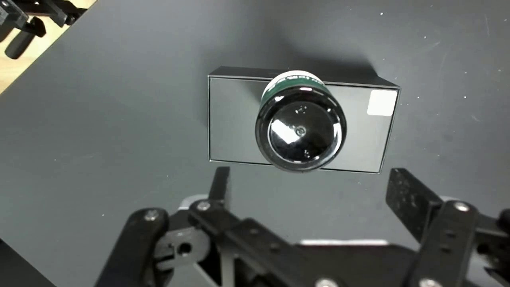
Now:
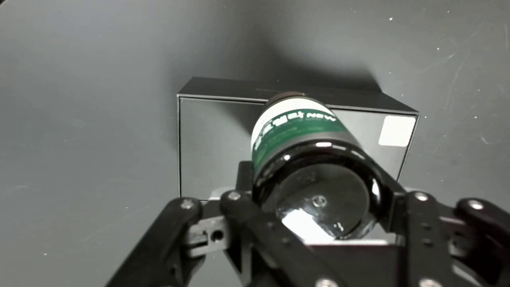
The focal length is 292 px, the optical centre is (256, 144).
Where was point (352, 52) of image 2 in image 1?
[351, 43]
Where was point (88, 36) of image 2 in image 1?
[143, 35]
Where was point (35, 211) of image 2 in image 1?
[97, 176]
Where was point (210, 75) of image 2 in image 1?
[234, 64]
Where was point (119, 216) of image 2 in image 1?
[161, 182]
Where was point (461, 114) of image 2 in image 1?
[450, 95]
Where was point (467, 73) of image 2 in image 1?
[453, 58]
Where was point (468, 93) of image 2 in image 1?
[456, 76]
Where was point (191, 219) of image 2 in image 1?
on the gripper
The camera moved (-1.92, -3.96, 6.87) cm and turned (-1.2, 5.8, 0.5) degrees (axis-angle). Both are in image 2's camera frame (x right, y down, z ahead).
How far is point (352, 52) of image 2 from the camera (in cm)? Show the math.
Match in image 1: (351, 43)
Lens distortion: small
Without the rotation = (351, 43) rotated by (1.2, -5.8, -0.5) degrees = (319, 38)
Disparity in x = 319 - 352 = -33 px
Pixels from centre = 319 - 256 = 63 px
Depth = (focal length * move right - pixels from centre * move ahead) / disparity = (292 * (-1.92) - 63 * 6.87) / (-33) = (-560.64 - 432.81) / (-33) = -993.45 / (-33) = 30.1 cm
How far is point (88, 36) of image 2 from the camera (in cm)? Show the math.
Match in image 1: (143, 35)
Lens distortion: small
Without the rotation = (143, 35) rotated by (1.2, -5.8, -0.5) degrees = (105, 24)
Disparity in x = 105 - 88 = 17 px
Pixels from centre = 105 - 256 = -151 px
Depth = (focal length * move right - pixels from centre * move ahead) / disparity = (292 * (-1.92) - (-151) * 6.87) / 17 = (-560.64 - (-1037.37)) / 17 = 476.73 / 17 = 28.0 cm
